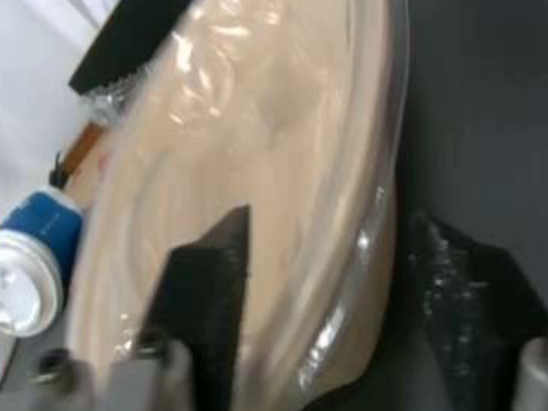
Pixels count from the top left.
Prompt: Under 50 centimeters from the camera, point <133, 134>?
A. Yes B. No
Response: A

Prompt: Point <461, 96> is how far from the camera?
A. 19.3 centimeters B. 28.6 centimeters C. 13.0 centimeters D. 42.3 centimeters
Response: A

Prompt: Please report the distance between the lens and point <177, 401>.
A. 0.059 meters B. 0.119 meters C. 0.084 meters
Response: C

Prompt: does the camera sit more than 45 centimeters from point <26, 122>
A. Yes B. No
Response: A

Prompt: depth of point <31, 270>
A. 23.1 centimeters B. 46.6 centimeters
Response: B

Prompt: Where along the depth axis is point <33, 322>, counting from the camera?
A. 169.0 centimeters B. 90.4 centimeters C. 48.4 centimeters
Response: C

